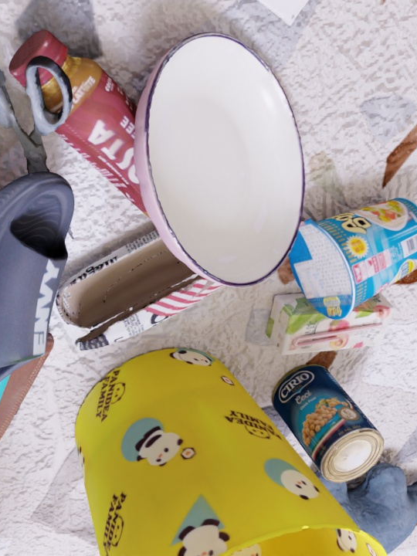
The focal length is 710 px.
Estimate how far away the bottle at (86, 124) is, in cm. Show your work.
Edge pixels: (9, 72), (144, 208)
Real size ≈ 14.6 cm
Size in pixels = √((144 - 9)² + (208 - 72)²) = 192 px
Depth = focal length × real size / size in pixels = 710 × 14.6 / 192 = 54.0 cm
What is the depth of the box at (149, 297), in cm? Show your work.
Edge pixels: (80, 350), (209, 279)
Real size ≈ 13.0 cm
Size in pixels = √((209 - 80)² + (350 - 279)²) = 147 px
Depth = focal length × real size / size in pixels = 710 × 13.0 / 147 = 62.8 cm
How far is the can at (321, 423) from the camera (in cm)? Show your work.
Edge pixels: (284, 374), (365, 473)
Real size ≈ 13.7 cm
Size in pixels = √((365 - 284)² + (473 - 374)²) = 128 px
Depth = focal length × real size / size in pixels = 710 × 13.7 / 128 = 76.0 cm
